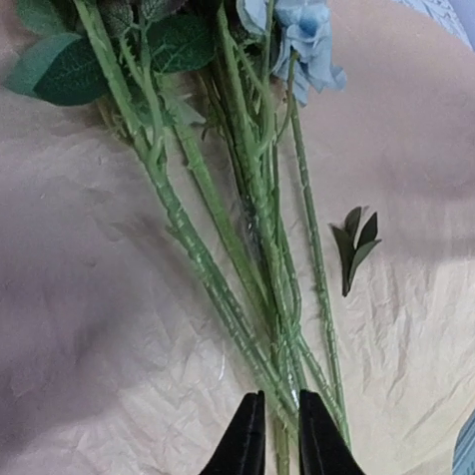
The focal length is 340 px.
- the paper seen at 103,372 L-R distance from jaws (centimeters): 8 to the left
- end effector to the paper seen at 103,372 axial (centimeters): 2
